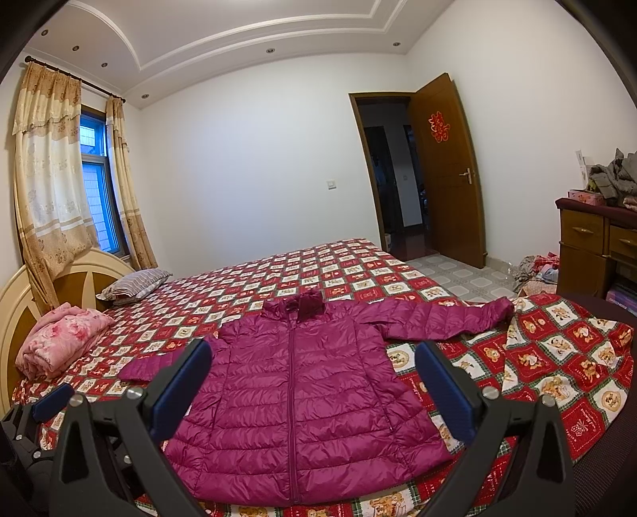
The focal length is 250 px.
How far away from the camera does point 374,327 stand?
491 millimetres

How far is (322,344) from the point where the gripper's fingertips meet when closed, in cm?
38.6

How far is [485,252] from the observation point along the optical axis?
1863 mm

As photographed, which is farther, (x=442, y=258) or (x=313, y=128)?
(x=442, y=258)

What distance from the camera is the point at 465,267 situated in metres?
2.100

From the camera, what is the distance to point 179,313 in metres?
0.877

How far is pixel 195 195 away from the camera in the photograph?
212.5 centimetres

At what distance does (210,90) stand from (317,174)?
1.489m

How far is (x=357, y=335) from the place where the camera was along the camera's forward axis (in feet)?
1.605

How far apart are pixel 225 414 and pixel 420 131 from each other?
2.835 m

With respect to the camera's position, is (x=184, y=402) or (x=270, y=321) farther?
(x=270, y=321)

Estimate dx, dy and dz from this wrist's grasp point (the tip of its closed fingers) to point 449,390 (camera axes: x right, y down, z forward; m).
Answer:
(0.055, 0.013, -0.049)

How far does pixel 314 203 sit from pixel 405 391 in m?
2.156

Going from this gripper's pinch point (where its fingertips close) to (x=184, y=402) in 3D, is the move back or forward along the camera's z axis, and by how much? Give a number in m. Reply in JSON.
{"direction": "back", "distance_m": 0.047}

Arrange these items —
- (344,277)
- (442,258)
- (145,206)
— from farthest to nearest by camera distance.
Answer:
(442,258), (145,206), (344,277)

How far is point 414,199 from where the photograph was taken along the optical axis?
12.155 ft

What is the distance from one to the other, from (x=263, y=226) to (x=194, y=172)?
3.009ft

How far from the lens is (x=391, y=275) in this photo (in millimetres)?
820

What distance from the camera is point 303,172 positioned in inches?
86.76

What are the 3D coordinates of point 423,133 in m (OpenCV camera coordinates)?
(1.193, -1.472, 2.111)

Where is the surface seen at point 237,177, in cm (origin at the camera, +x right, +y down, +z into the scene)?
(-70.9, -90.2, 213.9)

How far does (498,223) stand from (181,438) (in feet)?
7.603

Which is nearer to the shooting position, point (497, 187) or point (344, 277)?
point (344, 277)

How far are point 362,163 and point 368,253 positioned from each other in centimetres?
148.2

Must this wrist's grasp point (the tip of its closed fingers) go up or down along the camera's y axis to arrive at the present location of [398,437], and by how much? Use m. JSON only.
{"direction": "down", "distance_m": 0.184}

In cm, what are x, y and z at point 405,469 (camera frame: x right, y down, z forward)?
(11.6, 24.5, 21.1)

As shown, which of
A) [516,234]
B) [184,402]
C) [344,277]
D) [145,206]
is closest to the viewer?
[184,402]
